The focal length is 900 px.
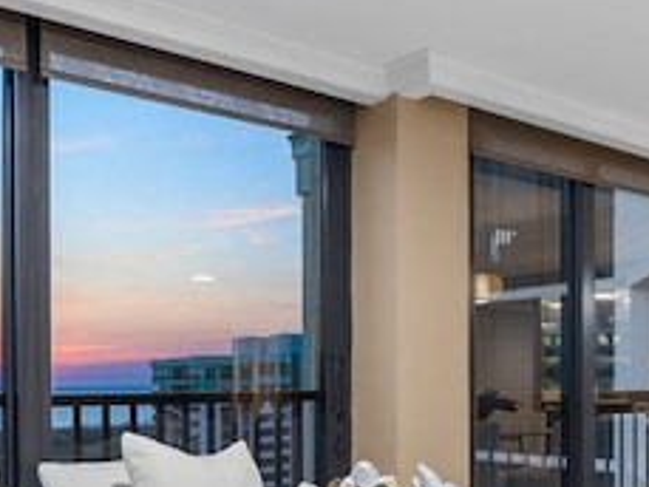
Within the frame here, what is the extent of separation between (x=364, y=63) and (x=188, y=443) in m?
1.82

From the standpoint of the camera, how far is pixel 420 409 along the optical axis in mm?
3963

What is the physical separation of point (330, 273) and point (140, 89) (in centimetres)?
116

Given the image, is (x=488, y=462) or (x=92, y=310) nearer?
(x=92, y=310)

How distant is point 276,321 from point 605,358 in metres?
2.01

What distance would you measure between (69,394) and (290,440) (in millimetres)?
1044

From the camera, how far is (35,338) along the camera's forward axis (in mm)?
3343

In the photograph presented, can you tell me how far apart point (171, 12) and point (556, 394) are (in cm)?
274

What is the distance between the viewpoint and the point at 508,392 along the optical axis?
15.3 ft

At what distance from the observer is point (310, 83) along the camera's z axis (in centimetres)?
401

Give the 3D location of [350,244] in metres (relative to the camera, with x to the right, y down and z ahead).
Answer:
(0.13, 0.02, 4.26)

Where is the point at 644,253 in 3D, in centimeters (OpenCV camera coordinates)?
(197, 6, 535)

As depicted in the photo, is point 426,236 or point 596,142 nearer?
point 426,236

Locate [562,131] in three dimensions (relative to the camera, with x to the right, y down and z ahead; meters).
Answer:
(1.25, -0.57, 4.66)

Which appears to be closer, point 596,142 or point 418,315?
point 418,315

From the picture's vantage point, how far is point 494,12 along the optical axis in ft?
11.5

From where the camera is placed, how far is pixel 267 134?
4286mm

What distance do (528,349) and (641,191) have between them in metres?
1.24

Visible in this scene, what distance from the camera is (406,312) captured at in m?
3.98

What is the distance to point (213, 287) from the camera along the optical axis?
4022mm

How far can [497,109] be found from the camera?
4.28 m
